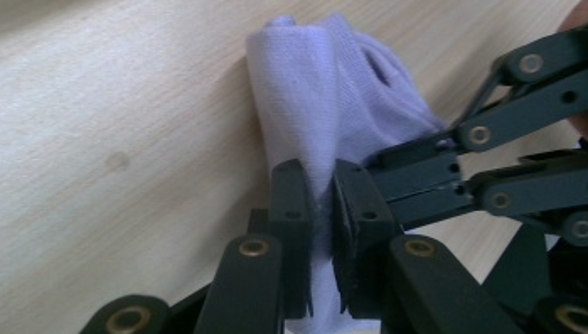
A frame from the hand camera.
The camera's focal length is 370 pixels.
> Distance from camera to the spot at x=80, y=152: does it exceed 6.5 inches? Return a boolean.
False
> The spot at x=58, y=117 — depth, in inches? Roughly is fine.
4
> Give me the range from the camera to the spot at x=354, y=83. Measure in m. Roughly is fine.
0.11
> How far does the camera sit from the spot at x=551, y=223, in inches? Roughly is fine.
4
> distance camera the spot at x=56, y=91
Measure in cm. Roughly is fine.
10
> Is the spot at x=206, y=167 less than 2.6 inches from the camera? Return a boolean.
False
